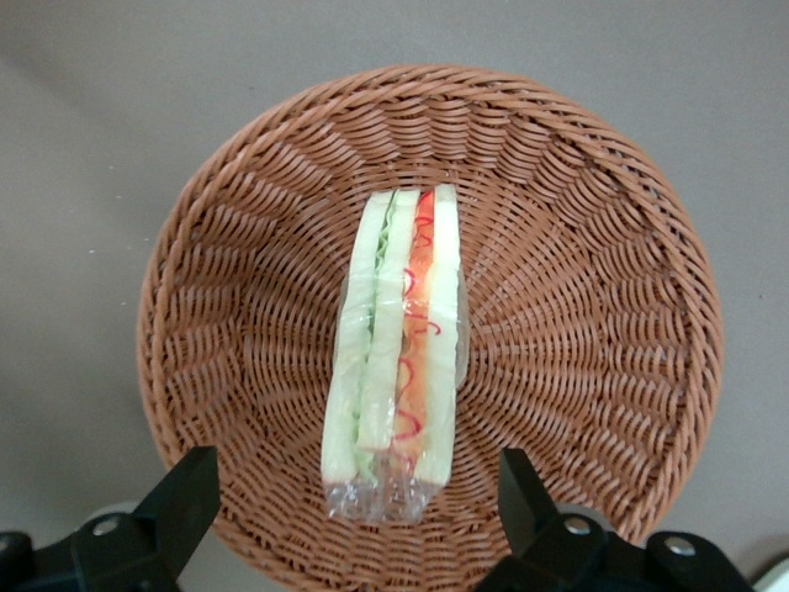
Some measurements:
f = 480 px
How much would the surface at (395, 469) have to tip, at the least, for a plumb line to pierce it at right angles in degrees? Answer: approximately 13°
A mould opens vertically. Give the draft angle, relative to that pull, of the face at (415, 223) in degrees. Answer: approximately 42°
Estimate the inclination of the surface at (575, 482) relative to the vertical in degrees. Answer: approximately 33°
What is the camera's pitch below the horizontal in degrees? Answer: approximately 80°
